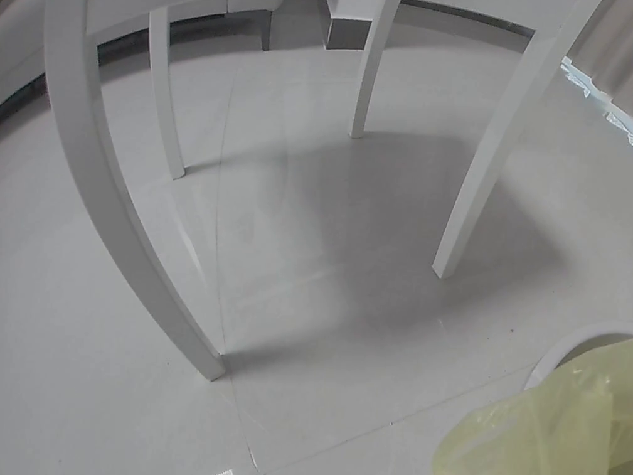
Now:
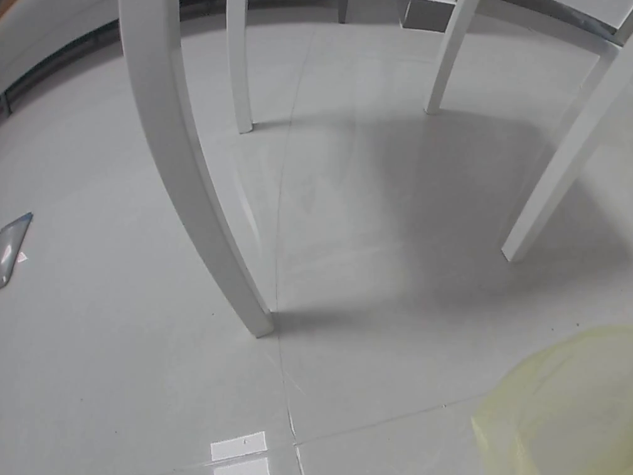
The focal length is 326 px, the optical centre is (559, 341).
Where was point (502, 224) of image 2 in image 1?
[432, 242]
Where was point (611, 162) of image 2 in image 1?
[540, 165]
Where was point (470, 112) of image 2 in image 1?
[395, 130]
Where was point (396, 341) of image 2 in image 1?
[340, 368]
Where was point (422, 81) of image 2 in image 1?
[347, 103]
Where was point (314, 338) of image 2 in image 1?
[264, 374]
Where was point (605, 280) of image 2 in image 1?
[538, 284]
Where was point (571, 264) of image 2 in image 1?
[503, 272]
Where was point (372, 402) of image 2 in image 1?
[324, 428]
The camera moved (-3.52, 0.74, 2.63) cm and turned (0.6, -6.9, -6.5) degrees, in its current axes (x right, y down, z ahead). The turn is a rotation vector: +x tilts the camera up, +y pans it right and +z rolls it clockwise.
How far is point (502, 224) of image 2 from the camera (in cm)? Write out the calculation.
Same point in image 1: (432, 242)
Lens distortion: too large to triangulate
Depth ~ 48.4 cm
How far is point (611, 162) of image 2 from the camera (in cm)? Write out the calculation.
Same point in image 1: (540, 165)
Lens distortion: too large to triangulate
Depth ~ 74.5 cm
